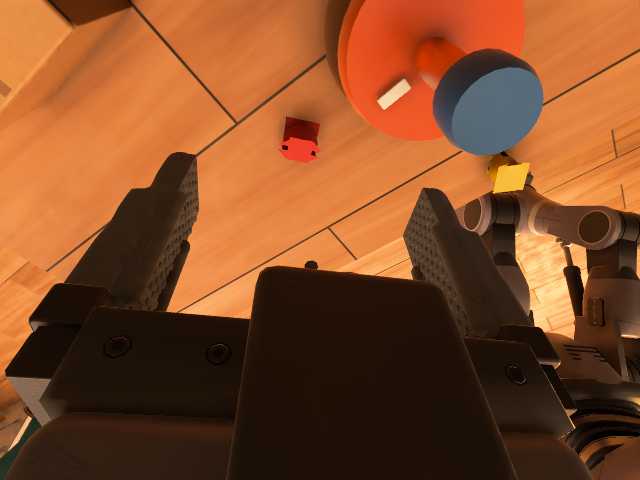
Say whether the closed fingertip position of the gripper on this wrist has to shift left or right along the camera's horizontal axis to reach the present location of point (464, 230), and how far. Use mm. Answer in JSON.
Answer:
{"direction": "right", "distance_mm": 58}

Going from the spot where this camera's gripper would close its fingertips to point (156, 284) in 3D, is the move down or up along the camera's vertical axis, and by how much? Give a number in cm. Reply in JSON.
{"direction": "down", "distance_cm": 3.2}

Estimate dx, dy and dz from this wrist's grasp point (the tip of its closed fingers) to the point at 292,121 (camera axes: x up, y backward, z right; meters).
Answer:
(0.084, -0.150, -0.019)

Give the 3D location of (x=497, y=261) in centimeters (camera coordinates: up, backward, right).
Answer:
(-4.7, -77.3, 38.6)

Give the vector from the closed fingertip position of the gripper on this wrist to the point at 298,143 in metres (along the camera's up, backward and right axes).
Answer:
(0.060, -0.133, -0.013)

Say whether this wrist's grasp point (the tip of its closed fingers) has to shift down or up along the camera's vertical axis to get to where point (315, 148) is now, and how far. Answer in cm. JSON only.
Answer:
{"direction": "up", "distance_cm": 5.7}

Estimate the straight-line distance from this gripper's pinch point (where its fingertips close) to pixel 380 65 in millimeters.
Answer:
104

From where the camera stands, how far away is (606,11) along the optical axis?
0.863 ft

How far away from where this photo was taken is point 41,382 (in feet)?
0.224

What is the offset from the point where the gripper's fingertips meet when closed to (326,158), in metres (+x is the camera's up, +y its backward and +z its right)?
(0.058, -0.175, 0.011)

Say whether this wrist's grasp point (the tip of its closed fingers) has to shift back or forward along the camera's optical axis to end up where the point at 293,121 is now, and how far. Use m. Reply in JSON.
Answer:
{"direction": "forward", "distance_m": 0.150}

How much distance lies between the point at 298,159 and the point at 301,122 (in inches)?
1.38

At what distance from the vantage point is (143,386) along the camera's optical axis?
0.060 meters

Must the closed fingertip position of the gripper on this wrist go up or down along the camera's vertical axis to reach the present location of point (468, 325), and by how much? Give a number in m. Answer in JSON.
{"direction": "down", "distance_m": 0.044}

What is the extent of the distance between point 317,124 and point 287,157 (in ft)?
0.139

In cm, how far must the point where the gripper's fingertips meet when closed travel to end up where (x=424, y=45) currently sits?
11.5

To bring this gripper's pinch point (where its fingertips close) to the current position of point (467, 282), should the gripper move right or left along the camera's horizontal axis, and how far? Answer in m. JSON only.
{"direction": "right", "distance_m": 0.051}

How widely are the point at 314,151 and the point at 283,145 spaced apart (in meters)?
0.027

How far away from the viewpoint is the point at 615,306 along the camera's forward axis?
0.793m

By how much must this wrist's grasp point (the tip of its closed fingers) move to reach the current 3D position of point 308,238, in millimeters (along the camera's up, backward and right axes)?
(-17, -236, -8)
